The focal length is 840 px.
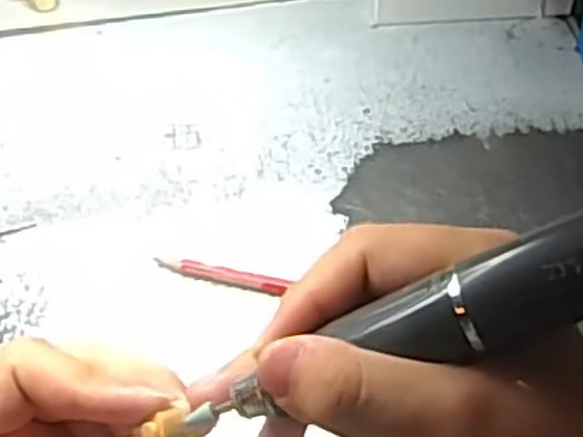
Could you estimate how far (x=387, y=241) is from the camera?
24.5cm

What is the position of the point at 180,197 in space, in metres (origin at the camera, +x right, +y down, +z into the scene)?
(-0.057, -0.011, 0.442)

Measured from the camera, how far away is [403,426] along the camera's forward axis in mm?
214

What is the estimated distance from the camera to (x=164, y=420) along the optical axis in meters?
0.257

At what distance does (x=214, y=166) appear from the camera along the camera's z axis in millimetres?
454

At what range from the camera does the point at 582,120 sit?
46.3cm

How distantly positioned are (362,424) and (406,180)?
0.241 m

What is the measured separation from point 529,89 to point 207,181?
193mm

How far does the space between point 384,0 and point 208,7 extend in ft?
0.385

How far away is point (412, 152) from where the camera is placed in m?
0.454

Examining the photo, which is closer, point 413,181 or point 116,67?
point 413,181

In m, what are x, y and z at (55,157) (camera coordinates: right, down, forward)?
(-0.124, -0.032, 0.464)

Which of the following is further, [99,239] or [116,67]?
[116,67]

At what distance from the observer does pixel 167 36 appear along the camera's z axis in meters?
0.523

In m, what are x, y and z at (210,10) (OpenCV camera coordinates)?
(-0.051, -0.131, 0.542)

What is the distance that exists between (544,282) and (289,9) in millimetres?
361

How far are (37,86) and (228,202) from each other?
0.469 ft

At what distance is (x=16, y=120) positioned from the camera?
483mm

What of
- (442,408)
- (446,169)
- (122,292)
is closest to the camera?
(442,408)

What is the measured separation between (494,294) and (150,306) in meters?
0.217

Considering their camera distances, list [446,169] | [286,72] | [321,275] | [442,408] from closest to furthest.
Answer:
[442,408] → [321,275] → [446,169] → [286,72]

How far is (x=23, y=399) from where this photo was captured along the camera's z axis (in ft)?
0.851

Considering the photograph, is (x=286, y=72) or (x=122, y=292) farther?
(x=286, y=72)
